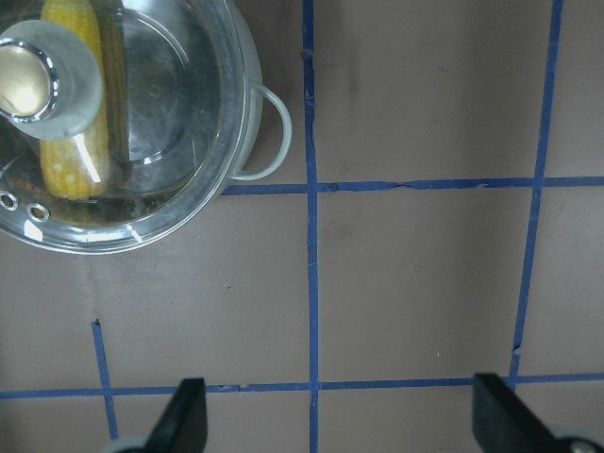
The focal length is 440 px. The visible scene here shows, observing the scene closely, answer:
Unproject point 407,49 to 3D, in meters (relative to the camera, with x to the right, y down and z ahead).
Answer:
(0.099, -0.170, 0.420)

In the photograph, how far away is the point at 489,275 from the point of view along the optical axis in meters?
0.484

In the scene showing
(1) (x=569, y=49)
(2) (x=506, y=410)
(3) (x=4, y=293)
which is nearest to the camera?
(2) (x=506, y=410)

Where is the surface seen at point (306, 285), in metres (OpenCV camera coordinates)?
(0.002, 0.065, 0.484)

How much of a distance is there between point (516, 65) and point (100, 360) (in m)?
0.545

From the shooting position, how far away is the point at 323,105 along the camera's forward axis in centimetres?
43.3

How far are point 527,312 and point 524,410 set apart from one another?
0.427m

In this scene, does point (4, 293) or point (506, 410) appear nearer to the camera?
point (506, 410)

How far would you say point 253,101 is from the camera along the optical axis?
316 mm

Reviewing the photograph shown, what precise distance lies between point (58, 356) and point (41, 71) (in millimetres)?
381

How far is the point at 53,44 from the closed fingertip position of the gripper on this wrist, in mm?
244

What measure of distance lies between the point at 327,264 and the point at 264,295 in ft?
0.254

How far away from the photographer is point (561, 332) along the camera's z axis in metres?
0.504

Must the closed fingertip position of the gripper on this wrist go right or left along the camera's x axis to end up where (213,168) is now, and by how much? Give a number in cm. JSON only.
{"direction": "left", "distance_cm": 7.7}

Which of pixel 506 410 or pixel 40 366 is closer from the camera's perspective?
pixel 506 410

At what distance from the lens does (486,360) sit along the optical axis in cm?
51.3

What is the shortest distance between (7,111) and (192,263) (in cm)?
25.8

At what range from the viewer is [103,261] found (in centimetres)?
47.3

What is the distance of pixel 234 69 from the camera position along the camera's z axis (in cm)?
30.0

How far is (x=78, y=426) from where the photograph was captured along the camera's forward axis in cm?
52.9

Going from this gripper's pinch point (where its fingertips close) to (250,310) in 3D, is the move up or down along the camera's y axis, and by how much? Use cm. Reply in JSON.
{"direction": "down", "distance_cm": 3.7}

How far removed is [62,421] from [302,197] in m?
0.399

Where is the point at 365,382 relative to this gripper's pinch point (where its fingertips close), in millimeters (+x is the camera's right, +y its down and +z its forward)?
(61, 126, 357)

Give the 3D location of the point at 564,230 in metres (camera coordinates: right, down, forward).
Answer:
(0.280, 0.004, 0.471)

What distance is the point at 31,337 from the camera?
496mm

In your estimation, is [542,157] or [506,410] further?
[542,157]

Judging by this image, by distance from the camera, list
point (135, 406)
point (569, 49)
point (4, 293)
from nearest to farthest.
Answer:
point (569, 49)
point (4, 293)
point (135, 406)
